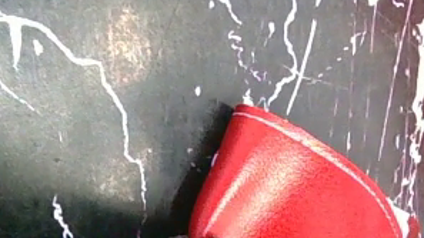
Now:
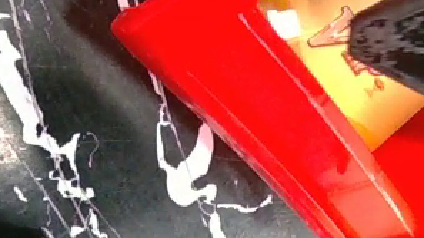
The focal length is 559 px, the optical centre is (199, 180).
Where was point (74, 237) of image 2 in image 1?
[402, 186]
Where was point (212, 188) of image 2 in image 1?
out of view
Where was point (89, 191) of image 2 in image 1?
[419, 157]
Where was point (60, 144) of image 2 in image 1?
[422, 118]
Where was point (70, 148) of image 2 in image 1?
out of view
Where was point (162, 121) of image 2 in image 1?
out of view
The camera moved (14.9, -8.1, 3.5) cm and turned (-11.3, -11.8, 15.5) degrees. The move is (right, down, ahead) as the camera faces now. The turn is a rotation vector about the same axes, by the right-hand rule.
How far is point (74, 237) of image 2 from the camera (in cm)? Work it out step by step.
In image 1: (402, 186)
Lens distortion: small
With the camera's turn undone = (402, 186) rotated by (11.3, 11.8, -15.5) degrees = (530, -9)
Disparity in x = 530 - 74 = 456 px
Pixels from centre = 530 - 199 = 331 px
Depth = (focal length · move right - pixels from centre · move ahead) / disparity = (559 · 14.9 - 331 · 3.5) / 456 = (8329.1 - 1158.5) / 456 = 7170.6 / 456 = 15.7 cm
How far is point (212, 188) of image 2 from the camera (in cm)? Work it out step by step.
In image 1: out of view, so can't triangulate
Estimated depth ≈ 17.7 cm
